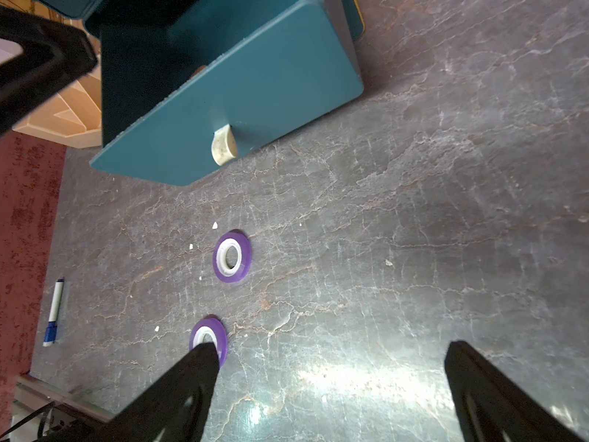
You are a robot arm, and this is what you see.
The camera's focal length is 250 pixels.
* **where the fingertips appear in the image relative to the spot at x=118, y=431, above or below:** Above
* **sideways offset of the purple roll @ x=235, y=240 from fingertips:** Left by 10.7 centimetres
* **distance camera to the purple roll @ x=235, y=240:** 28.3 centimetres
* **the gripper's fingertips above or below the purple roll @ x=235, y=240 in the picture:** Below
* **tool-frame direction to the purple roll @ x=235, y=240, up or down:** Down
